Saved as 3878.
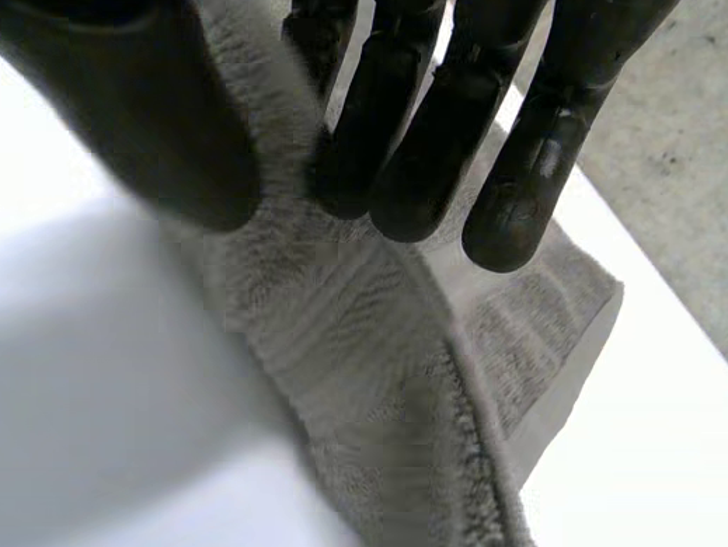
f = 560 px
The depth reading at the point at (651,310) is 20.5 in.
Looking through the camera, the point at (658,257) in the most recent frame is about 23.9 in away.
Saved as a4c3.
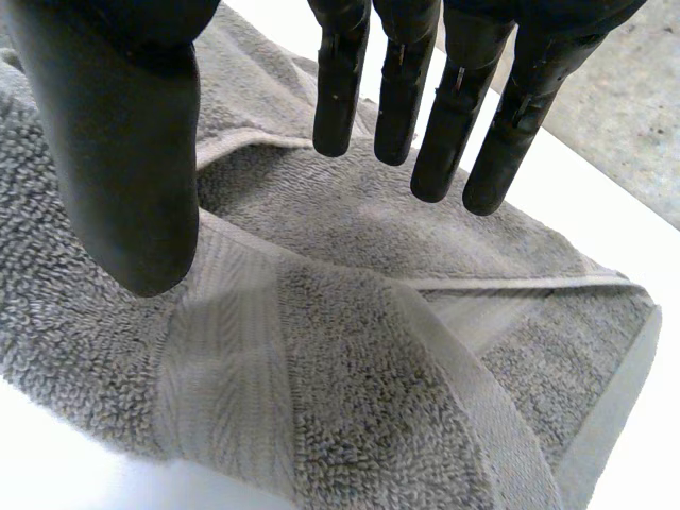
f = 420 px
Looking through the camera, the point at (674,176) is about 20.4 in away.
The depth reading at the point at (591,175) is 21.5 in.
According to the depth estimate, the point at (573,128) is 23.2 in from the camera.
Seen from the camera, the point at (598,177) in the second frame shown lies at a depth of 21.7 in.
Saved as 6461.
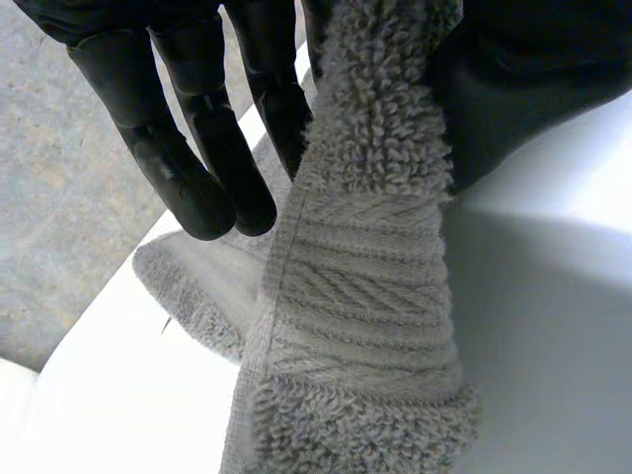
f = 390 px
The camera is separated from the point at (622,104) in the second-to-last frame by 21.4 in.
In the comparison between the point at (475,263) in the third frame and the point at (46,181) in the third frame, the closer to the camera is the point at (475,263) in the third frame.
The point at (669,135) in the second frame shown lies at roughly 20.2 in from the camera.
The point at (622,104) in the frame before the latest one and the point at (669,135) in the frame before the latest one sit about 2.7 in from each other.
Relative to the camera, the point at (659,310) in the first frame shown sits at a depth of 21.0 in.
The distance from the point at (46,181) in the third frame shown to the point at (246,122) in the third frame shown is 11.6 in.
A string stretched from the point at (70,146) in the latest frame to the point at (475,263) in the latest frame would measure 22.2 in.
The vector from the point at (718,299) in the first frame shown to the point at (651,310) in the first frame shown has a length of 4.6 in.
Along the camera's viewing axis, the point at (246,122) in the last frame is 23.6 in out.
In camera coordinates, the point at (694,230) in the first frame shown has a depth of 23.0 in.
